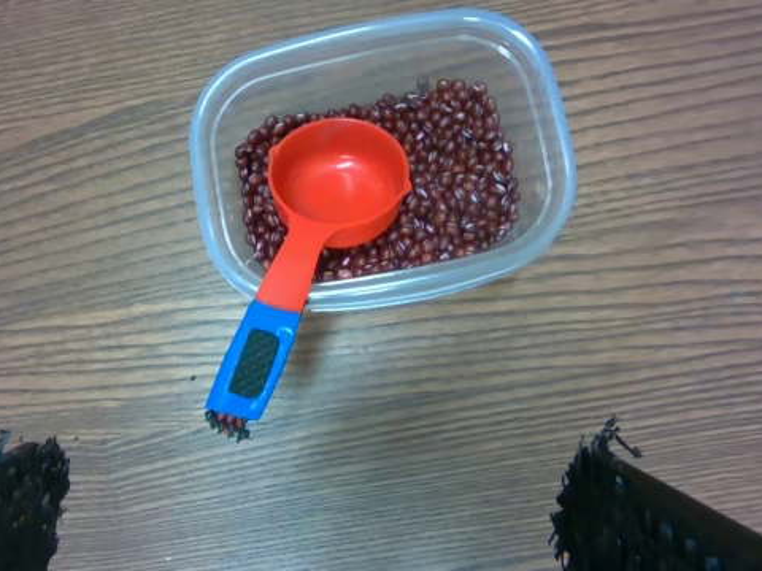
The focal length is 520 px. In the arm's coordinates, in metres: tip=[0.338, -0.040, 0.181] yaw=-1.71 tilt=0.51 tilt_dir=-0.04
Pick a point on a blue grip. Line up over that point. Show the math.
Blue grip: at (248, 378)
Spot straight below the gripper: (340, 373)
Error right in the image ≈ -0.032 m
Error up in the image ≈ 0.007 m
Image right, in the arm's axes = (cos(yaw), sin(yaw)) = (cos(-1.71), sin(-1.71)) = (-0.139, -0.990)
Image up, in the arm's axes = (-sin(yaw), cos(yaw)) = (0.990, -0.139)
Move = error right × image right + error up × image up = -0.032 × (-0.139, -0.990) + 0.007 × (0.990, -0.139) = (0.011, 0.031) m
Goal = tip + move = (0.338, -0.040) + (0.011, 0.031) = (0.349, -0.009) m
Distance to move = √(0.011² + 0.031²) = 0.033 m
Lined up to begin with (within 0.02 m)? 0.033 ≥ 0.02, so no
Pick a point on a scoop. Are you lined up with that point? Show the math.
Scoop: at (340, 183)
Spot straight below the gripper: (340, 373)
Error right in the image ≈ 0.000 m
Error up in the image ≈ 0.098 m
Image right, in the arm's axes = (cos(yaw), sin(yaw)) = (cos(-1.71), sin(-1.71)) = (-0.139, -0.990)
Image up, in the arm's axes = (-sin(yaw), cos(yaw)) = (0.990, -0.139)
Move = error right × image right + error up × image up = 0.000 × (-0.139, -0.990) + 0.098 × (0.990, -0.139) = (0.097, -0.014) m
Goal = tip + move = (0.338, -0.040) + (0.097, -0.014) = (0.435, -0.054) m
Distance to move = √(0.097² + (-0.014)²) = 0.098 m
Lined up (within 0.02 m)? 0.098 ≥ 0.02, so no
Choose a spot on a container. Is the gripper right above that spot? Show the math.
Container: at (335, 68)
Spot straight below the gripper: (340, 373)
Error right in the image ≈ -0.001 m
Error up in the image ≈ 0.143 m
Image right, in the arm's axes = (cos(yaw), sin(yaw)) = (cos(-1.71), sin(-1.71)) = (-0.139, -0.990)
Image up, in the arm's axes = (-sin(yaw), cos(yaw)) = (0.990, -0.139)
Move = error right × image right + error up × image up = -0.001 × (-0.139, -0.990) + 0.143 × (0.990, -0.139) = (0.142, -0.019) m
Goal = tip + move = (0.338, -0.040) + (0.142, -0.019) = (0.480, -0.059) m
Distance to move = √(0.142² + (-0.019)²) = 0.143 m
Lined up (within 0.02 m)? 0.143 ≥ 0.02, so no
